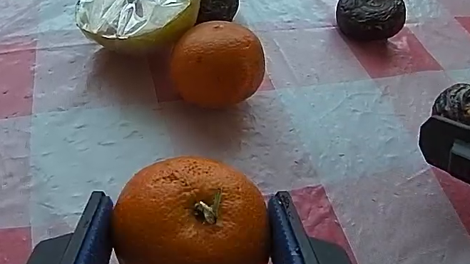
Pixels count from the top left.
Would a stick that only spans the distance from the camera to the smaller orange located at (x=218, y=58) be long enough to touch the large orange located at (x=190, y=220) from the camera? yes
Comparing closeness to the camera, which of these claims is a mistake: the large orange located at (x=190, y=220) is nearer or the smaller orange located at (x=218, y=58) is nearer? the smaller orange is nearer
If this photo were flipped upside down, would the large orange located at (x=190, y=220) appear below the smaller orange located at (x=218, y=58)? no
